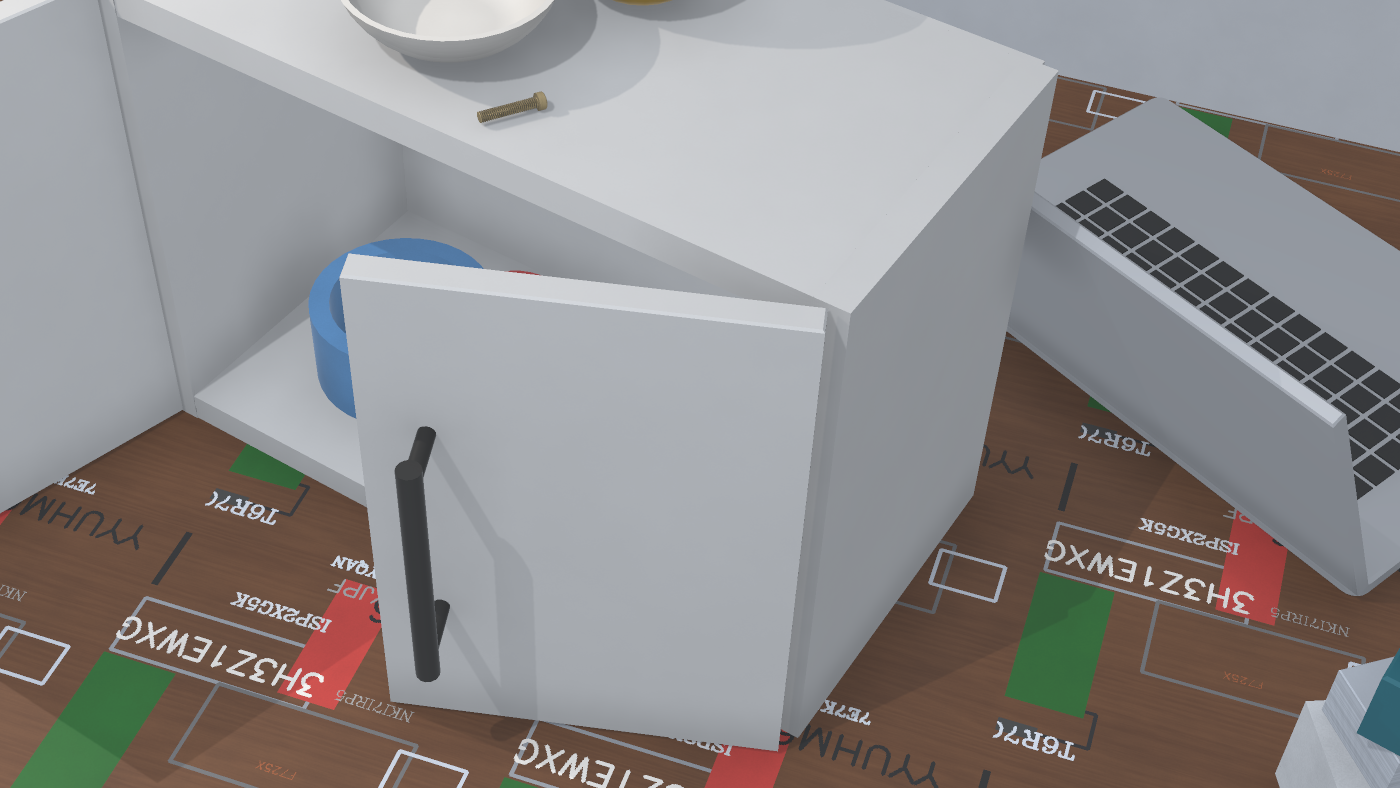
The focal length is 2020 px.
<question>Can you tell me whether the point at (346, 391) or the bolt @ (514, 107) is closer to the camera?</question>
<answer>bolt @ (514, 107)</answer>
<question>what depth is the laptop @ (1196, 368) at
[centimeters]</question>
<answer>93.6</answer>
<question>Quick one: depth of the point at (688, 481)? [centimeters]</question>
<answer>82.7</answer>
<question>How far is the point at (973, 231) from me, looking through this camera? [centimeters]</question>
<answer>86.5</answer>
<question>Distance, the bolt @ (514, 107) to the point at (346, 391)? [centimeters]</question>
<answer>27.7</answer>
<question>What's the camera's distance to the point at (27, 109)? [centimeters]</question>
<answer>91.1</answer>
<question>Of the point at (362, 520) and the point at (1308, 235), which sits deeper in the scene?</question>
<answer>point at (1308, 235)</answer>
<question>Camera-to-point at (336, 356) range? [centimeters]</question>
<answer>104.8</answer>
